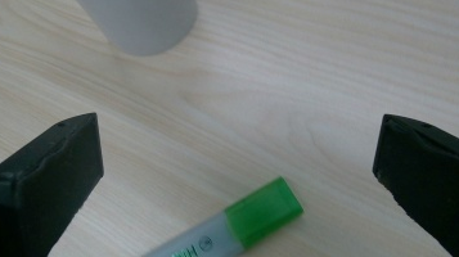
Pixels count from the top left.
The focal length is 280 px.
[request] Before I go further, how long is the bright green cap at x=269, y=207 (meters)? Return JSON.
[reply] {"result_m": 0.041}
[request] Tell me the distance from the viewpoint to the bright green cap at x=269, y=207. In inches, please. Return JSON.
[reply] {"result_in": 6.2}
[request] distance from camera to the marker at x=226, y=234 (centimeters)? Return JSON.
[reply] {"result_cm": 15.4}
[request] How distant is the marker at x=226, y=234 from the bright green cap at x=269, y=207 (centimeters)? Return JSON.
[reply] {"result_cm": 2.8}
